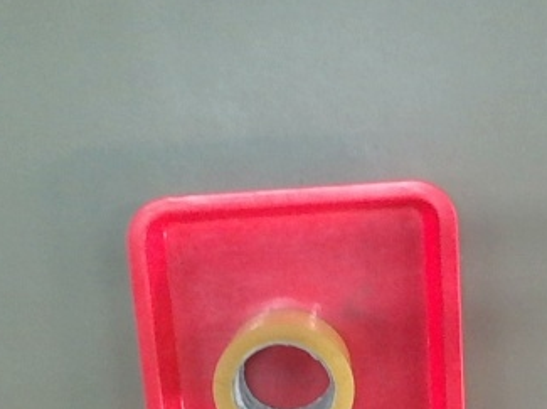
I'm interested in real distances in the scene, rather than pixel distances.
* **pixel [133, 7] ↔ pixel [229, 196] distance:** 17 cm
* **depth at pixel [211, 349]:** 57 cm
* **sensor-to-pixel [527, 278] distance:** 54 cm
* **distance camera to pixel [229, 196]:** 54 cm
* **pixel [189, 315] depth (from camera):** 57 cm
